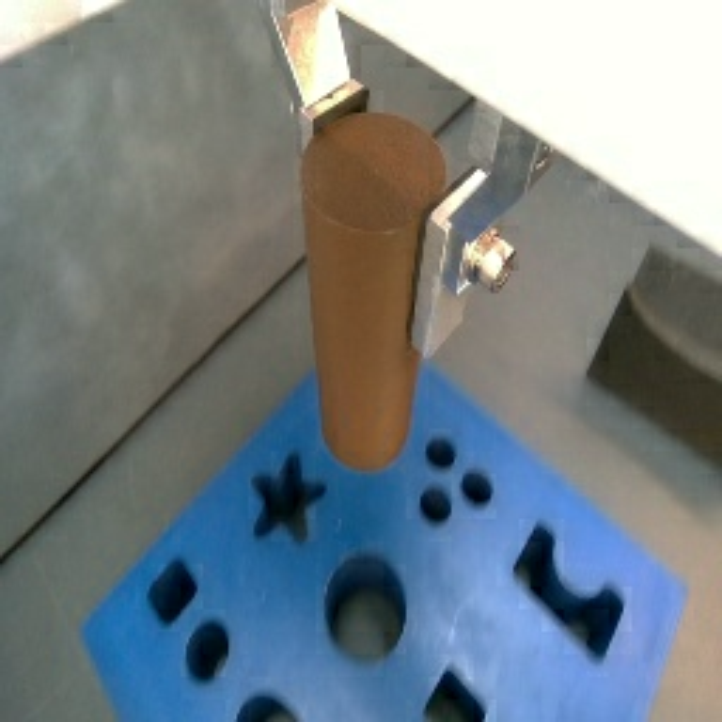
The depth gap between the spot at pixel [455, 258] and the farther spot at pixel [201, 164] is 26.2 centimetres.
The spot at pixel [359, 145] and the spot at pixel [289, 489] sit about 19.7 centimetres from each other.
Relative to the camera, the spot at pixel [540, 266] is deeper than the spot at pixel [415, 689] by 20.5 centimetres.
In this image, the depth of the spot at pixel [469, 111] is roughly 55.3 centimetres.
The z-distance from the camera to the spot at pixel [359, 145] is 12.7 centimetres.
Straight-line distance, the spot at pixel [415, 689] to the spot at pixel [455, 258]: 17.1 centimetres.
